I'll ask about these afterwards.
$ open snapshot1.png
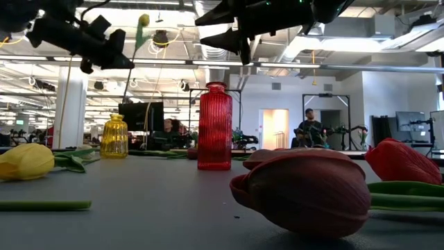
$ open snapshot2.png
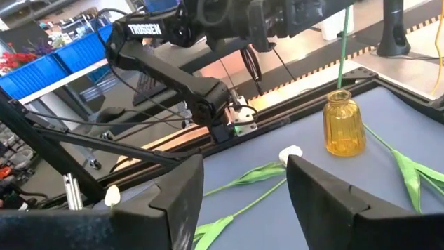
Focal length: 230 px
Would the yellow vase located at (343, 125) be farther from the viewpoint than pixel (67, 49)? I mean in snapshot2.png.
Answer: no
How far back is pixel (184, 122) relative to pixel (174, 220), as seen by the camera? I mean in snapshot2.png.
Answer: Roughly 668 mm farther from the camera.
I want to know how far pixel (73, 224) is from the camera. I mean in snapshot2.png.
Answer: 36 mm or so.
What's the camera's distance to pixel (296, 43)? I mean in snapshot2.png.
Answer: Approximately 3315 mm.
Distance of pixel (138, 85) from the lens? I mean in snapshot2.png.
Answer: 1001 mm or so.
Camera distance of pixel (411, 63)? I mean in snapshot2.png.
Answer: It's 1900 mm away.
